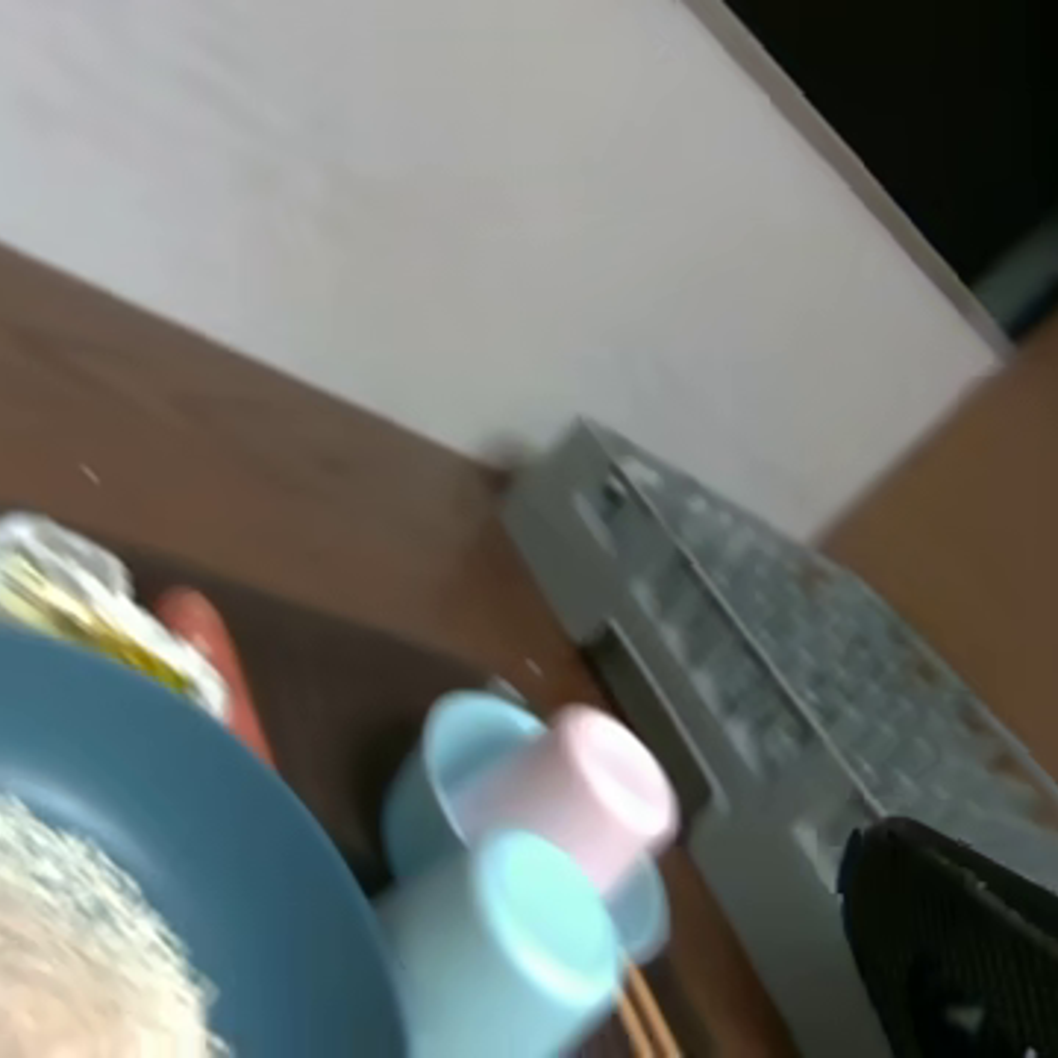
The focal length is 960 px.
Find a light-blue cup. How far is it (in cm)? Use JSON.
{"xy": [495, 921], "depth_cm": 25.4}
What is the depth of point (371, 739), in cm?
43.0
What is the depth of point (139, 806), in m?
0.289
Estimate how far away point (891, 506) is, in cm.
105.8
